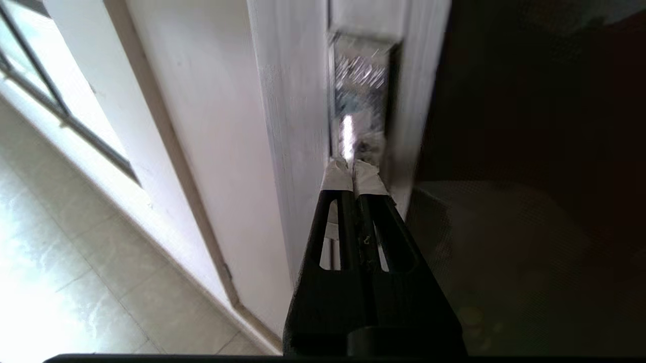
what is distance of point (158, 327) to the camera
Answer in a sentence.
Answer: Point (158, 327) sits 5.0 ft from the camera.
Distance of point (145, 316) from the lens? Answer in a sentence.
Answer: From where the picture was taken, point (145, 316) is about 5.1 ft away.
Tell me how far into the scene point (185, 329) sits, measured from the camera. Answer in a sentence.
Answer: Seen from the camera, point (185, 329) lies at a depth of 4.9 ft.
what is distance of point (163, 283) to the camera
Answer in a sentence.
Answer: The picture puts point (163, 283) at a depth of 5.5 ft.
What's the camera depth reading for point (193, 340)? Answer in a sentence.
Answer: From the lens, point (193, 340) is about 4.8 ft away.
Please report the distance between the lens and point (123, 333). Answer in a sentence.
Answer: Point (123, 333) is at a depth of 4.9 ft.
